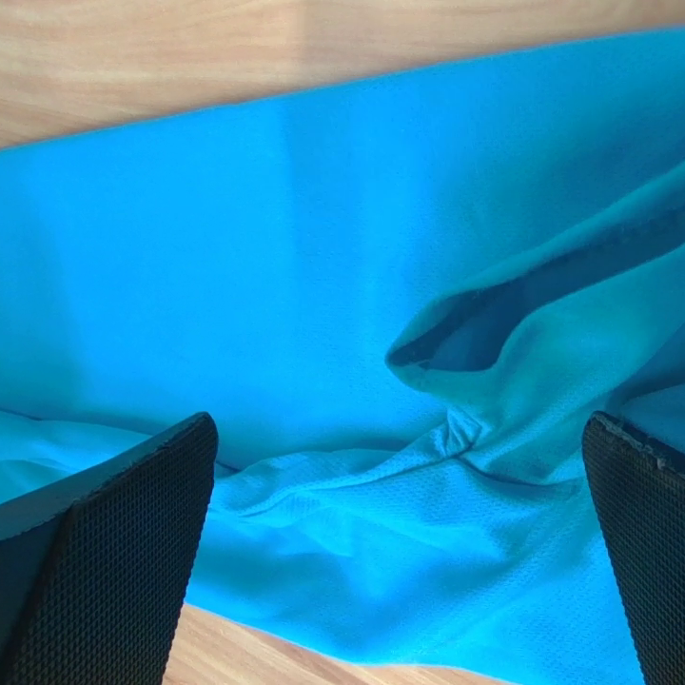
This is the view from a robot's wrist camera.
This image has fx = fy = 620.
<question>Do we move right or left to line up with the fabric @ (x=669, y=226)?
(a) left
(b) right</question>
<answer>b</answer>
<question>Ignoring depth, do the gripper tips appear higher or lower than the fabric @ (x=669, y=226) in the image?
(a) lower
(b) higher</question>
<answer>a</answer>
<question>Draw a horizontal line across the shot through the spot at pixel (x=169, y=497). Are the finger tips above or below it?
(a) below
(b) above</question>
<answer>b</answer>
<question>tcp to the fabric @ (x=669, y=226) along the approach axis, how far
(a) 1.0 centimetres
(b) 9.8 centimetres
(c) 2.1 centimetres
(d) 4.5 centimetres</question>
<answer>c</answer>
